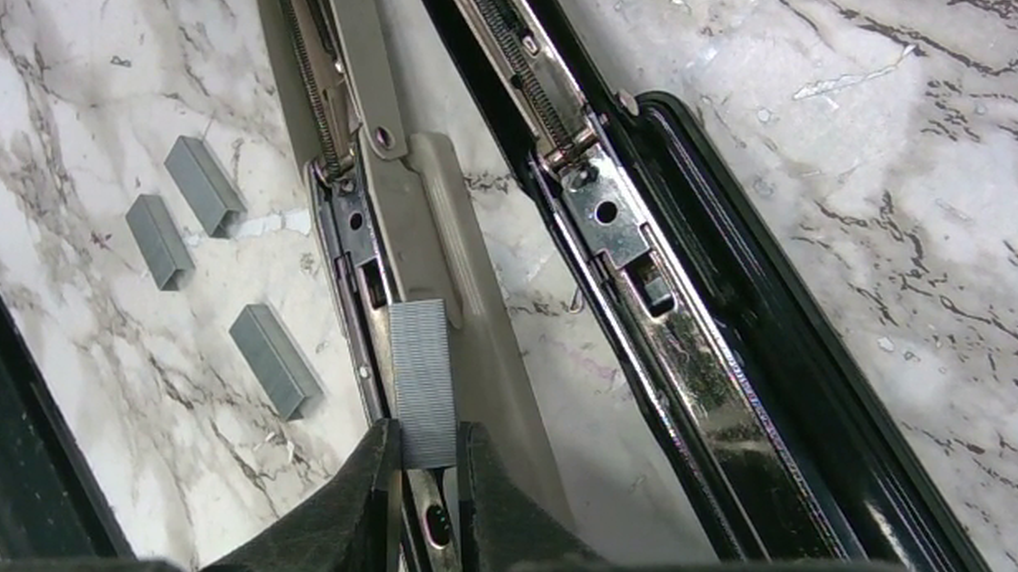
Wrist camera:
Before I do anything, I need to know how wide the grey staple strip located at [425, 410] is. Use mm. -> About 12 mm
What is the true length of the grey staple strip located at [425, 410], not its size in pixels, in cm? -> About 3.4 cm
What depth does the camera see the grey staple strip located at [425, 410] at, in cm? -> About 14.3 cm
